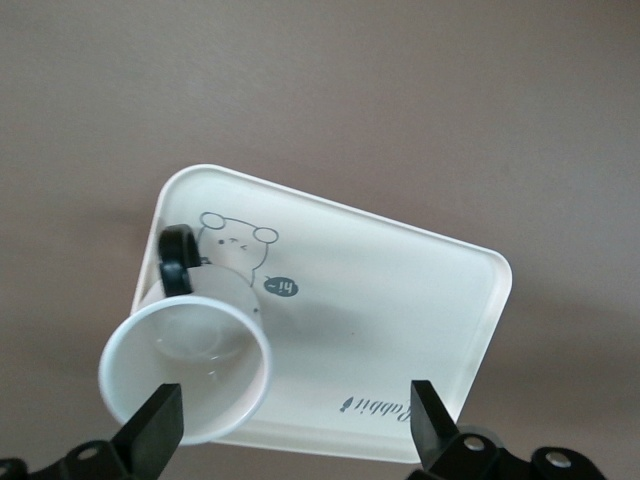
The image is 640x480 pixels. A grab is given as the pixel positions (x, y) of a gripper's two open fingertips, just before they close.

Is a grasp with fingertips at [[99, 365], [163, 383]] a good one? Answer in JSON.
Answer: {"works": true}

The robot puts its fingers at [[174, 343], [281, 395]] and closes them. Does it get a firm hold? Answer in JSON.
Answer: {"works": true}

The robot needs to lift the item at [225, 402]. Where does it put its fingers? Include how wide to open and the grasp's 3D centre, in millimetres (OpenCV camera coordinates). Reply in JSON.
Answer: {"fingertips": [[110, 296], [171, 319]], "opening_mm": 38, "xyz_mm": [-112, 39, 238]}

